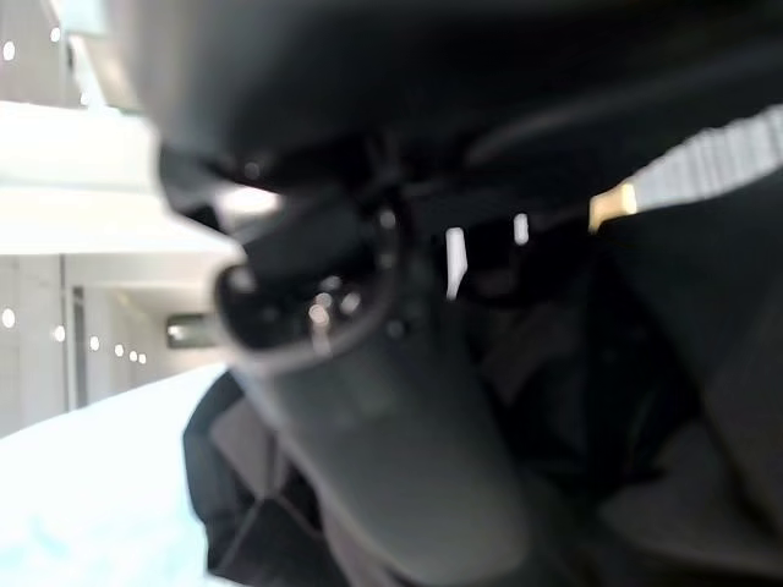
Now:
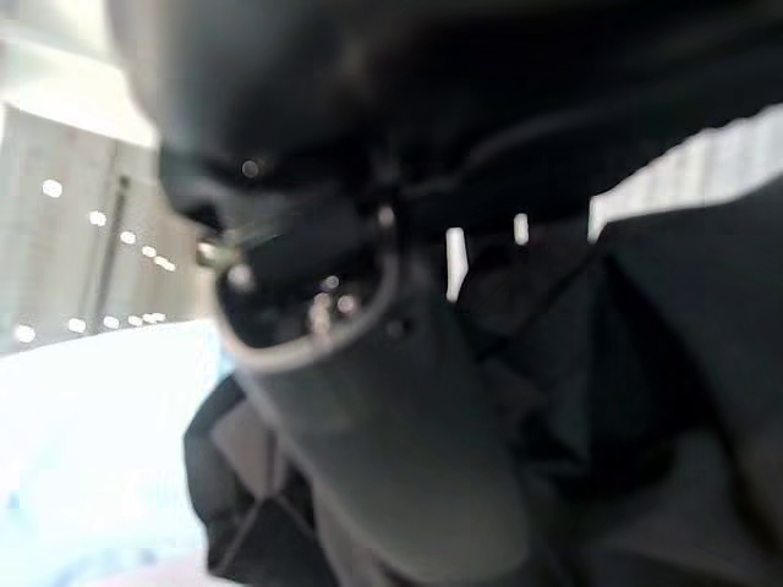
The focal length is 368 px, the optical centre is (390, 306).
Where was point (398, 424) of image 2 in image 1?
moved
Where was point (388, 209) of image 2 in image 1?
moved
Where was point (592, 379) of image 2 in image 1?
moved
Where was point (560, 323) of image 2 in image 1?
moved
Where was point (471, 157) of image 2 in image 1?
on the gripper
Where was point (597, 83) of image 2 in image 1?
on the gripper
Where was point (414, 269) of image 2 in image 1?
on the gripper
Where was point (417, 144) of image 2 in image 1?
on the gripper
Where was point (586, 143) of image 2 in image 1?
on the gripper
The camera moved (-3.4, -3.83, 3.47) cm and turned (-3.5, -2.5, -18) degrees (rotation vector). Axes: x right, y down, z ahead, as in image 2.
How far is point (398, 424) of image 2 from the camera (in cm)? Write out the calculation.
Match in image 1: it moved, so can't triangulate
Estimated depth ≈ 7.5 cm
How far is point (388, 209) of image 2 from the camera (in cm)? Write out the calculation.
Match in image 1: it moved, so can't triangulate
Estimated depth ≈ 7.0 cm
